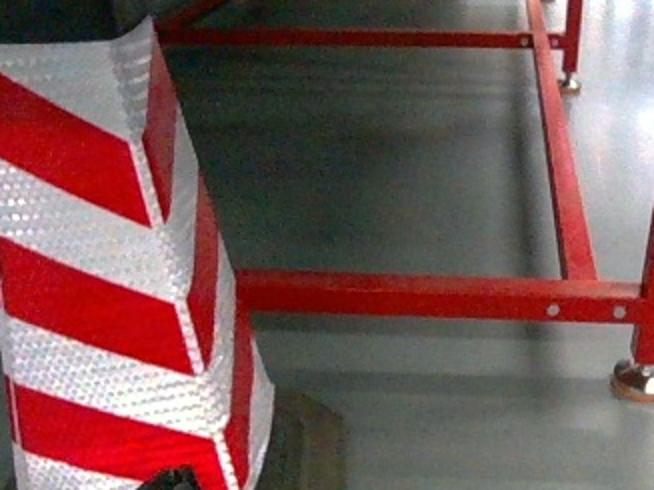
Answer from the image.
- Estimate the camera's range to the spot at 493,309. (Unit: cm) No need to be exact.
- 97 centimeters
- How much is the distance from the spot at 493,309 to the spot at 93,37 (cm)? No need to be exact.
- 56 centimeters
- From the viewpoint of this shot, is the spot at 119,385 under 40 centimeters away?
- no
